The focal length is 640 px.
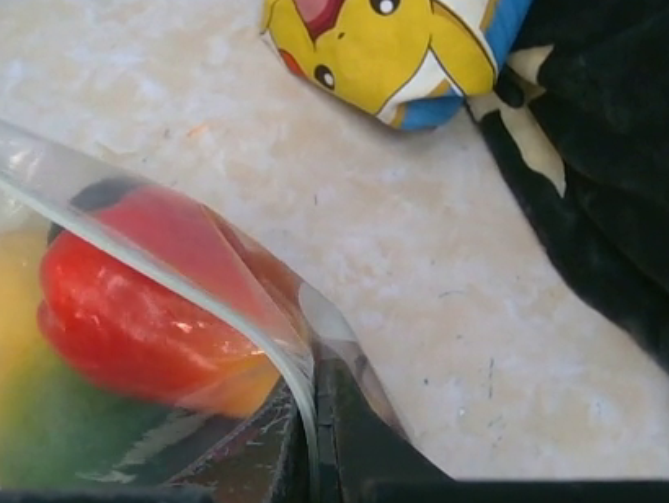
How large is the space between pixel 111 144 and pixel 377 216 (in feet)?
0.574

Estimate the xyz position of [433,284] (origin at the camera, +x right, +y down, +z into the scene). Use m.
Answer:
(0.060, 0.021, 0.391)

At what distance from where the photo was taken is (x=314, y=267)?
1.271ft

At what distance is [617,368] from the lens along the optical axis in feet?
1.246

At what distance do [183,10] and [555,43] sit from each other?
256mm

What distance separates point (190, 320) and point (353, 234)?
236 mm

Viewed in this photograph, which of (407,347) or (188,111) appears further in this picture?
(188,111)

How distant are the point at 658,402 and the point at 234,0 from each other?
0.392 meters

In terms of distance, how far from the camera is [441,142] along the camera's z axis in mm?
437

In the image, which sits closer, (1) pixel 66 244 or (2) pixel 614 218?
(1) pixel 66 244

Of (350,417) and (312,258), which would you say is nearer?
(350,417)

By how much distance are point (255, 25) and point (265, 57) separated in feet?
0.101

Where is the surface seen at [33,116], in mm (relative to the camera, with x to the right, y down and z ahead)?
(-193, -86, 412)

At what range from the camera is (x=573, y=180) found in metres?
0.411

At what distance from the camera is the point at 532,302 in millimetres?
393

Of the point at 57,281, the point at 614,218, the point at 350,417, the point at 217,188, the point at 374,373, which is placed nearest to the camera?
the point at 350,417

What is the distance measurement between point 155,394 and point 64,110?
11.76 inches

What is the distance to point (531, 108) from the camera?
0.443 meters

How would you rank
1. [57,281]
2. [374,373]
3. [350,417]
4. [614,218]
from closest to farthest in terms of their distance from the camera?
[350,417]
[57,281]
[374,373]
[614,218]

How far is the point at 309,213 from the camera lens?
40.3 centimetres

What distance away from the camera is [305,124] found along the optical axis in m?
0.432

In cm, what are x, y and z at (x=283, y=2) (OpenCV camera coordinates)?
(-3.3, -16.0, 41.8)

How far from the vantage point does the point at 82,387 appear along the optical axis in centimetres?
18.8
